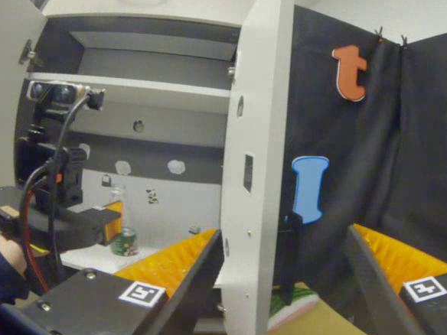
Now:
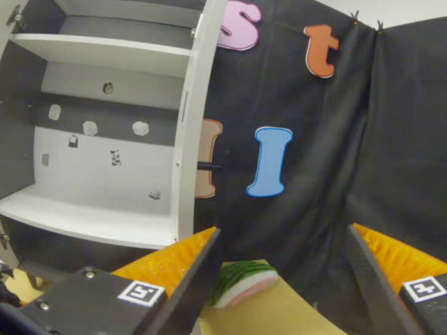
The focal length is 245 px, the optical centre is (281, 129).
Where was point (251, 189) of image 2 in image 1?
[290, 218]
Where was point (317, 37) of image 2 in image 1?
[345, 59]
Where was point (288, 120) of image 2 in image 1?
[324, 147]
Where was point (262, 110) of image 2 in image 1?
[297, 140]
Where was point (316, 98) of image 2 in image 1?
[349, 122]
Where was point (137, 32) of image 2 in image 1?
[163, 65]
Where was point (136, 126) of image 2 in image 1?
[172, 165]
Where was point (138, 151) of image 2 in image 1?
[176, 189]
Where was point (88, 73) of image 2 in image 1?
[115, 110]
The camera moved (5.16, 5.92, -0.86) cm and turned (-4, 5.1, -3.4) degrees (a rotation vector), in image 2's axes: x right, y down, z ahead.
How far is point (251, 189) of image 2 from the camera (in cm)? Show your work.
Match in image 1: (290, 218)
Lens distortion: too large to triangulate
Depth ≈ 94.3 cm
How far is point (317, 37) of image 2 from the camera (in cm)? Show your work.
Match in image 1: (345, 59)
Lens distortion: too large to triangulate
Depth ≈ 102.7 cm
